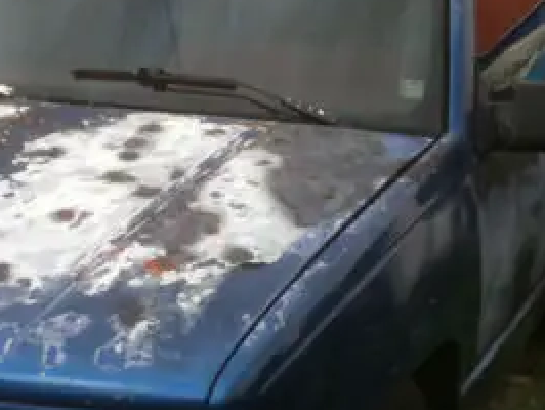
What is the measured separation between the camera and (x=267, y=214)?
2.73 metres

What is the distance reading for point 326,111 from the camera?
3.29 metres

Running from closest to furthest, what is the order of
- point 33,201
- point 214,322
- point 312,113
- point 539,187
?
1. point 214,322
2. point 33,201
3. point 312,113
4. point 539,187

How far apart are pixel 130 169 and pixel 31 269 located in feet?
1.70

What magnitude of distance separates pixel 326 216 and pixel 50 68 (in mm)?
1058

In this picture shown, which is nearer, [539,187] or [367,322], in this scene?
[367,322]

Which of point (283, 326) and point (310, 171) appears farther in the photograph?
point (310, 171)

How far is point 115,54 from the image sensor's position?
347 cm

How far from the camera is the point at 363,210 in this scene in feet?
9.15

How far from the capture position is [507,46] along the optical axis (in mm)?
3891

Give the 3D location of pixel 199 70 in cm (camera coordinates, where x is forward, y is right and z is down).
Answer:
(339, -18, -32)

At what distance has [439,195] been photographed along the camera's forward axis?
3074 mm

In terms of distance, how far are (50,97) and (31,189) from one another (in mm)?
608

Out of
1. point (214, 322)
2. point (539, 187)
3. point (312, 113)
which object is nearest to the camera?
point (214, 322)

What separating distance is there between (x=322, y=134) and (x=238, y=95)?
249 mm

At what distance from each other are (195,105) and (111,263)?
875mm

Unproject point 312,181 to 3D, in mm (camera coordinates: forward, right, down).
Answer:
(2908, 81, -48)

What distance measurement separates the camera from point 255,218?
2.71m

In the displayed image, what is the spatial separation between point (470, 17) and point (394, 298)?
1.02 m

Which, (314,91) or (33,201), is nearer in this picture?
(33,201)

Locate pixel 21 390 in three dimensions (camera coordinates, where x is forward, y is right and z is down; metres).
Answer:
(2.21, -0.40, 0.29)

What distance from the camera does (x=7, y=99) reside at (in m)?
3.40

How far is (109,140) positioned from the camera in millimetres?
3110
